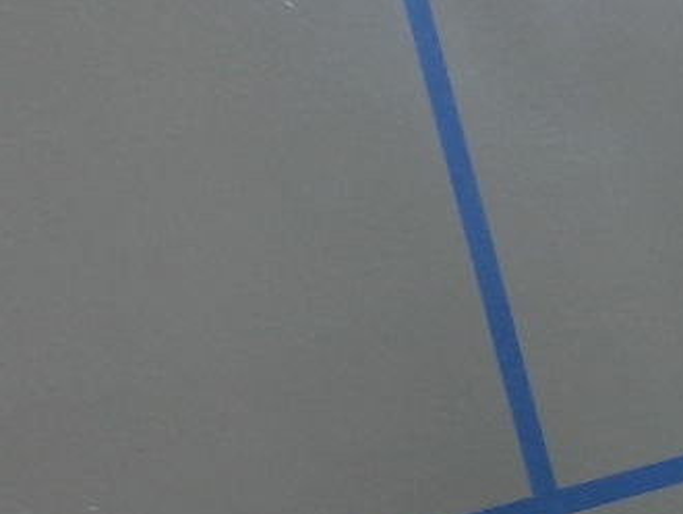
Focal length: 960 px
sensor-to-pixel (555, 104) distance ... 15.5 in
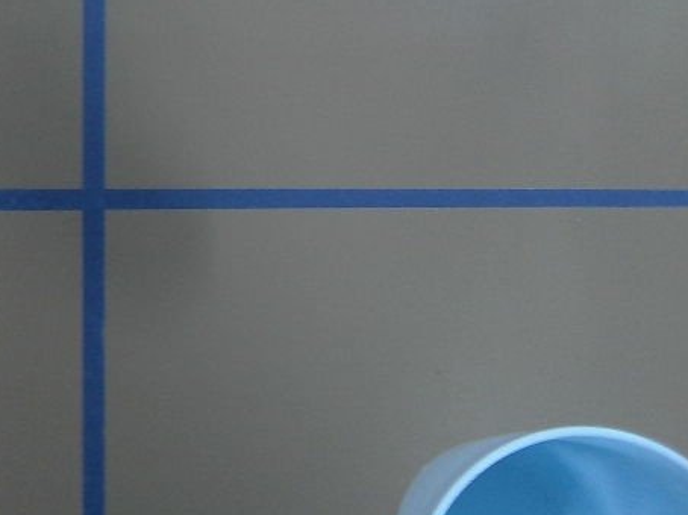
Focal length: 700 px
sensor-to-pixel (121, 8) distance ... 13.1 in
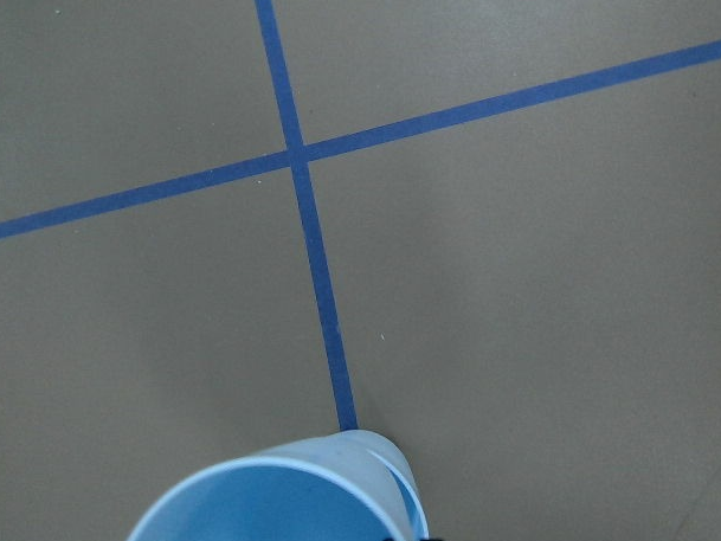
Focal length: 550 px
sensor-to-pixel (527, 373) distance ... 11.3 in
